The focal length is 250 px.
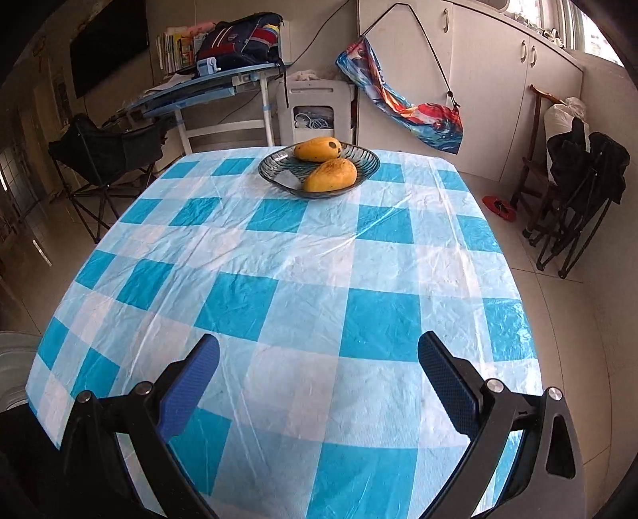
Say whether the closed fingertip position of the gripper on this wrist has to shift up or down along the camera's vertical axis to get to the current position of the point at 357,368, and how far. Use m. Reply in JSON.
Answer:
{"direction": "down", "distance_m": 0.024}

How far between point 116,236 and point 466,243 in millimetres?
412

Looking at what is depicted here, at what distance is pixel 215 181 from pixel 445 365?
33.6 cm

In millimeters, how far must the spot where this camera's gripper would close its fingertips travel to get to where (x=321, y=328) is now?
31

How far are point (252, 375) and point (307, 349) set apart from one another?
0.04 m

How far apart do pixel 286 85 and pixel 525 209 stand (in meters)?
1.29

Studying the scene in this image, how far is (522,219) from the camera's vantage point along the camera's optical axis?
3.010 ft

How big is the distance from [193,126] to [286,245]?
5.213ft

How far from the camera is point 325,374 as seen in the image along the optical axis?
13.8 centimetres

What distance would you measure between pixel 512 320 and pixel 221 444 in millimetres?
220

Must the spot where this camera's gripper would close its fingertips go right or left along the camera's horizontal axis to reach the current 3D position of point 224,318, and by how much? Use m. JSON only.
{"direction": "left", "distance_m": 0.070}

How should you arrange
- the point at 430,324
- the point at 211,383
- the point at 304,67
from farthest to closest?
1. the point at 304,67
2. the point at 430,324
3. the point at 211,383

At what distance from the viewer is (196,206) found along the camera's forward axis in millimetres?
267

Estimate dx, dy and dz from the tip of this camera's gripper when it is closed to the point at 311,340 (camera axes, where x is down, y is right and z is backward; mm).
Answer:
(10, -6, -25)

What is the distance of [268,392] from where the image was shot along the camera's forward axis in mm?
131

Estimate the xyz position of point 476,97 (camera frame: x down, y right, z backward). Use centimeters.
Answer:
(-76.6, 70.4, -72.8)

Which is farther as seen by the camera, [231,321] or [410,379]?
[231,321]

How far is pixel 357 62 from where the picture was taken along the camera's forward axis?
28.77 inches

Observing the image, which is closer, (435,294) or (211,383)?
(211,383)

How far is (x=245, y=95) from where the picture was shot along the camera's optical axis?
3.578ft

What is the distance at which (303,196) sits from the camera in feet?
0.84

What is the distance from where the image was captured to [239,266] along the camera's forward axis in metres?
0.20

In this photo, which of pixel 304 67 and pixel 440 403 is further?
pixel 304 67

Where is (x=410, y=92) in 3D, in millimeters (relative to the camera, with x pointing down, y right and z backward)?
(-761, 395, -811)

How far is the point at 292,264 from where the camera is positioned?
201 mm

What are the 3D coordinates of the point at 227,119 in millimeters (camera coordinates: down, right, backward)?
(-902, -554, -1212)

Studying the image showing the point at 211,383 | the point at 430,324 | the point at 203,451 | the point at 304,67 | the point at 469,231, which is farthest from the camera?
the point at 304,67
